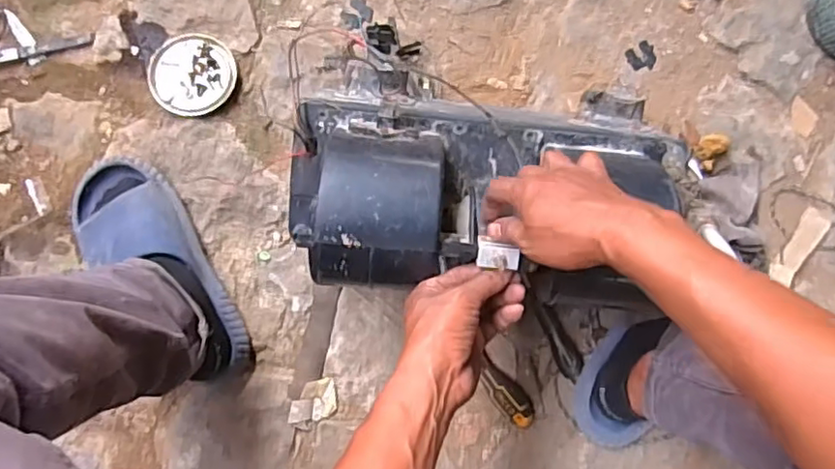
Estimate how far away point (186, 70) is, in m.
0.785
